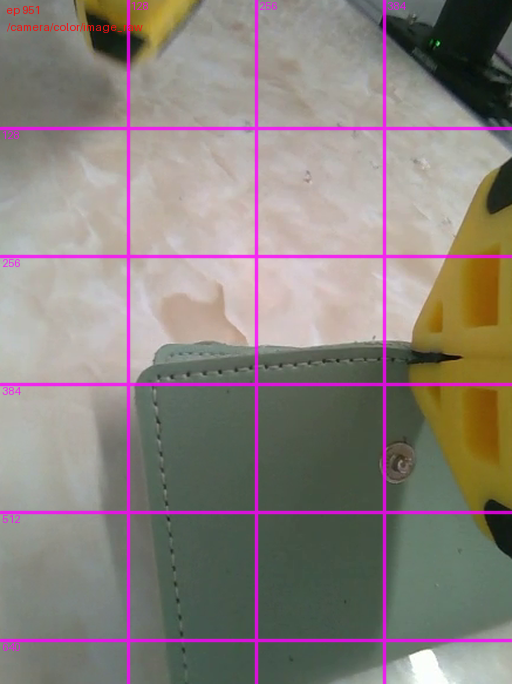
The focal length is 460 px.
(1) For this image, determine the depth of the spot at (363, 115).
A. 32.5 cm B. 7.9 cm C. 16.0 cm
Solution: A. 32.5 cm
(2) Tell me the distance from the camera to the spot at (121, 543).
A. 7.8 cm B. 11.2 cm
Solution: B. 11.2 cm
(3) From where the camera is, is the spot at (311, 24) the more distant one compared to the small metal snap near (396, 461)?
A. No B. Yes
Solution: B. Yes
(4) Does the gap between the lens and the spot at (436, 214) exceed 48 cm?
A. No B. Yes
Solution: A. No
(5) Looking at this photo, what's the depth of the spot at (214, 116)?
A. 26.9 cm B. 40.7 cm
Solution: A. 26.9 cm
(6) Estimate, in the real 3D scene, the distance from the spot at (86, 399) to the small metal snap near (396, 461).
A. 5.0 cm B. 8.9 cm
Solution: B. 8.9 cm
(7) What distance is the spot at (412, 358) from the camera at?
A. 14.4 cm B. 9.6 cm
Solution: B. 9.6 cm
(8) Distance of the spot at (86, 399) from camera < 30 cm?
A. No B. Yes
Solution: B. Yes
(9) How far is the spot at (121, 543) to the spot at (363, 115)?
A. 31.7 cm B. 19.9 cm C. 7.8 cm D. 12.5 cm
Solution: A. 31.7 cm
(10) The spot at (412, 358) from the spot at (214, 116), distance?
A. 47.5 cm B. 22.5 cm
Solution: B. 22.5 cm
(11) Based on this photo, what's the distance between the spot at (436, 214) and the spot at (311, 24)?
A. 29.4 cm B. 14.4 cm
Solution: A. 29.4 cm
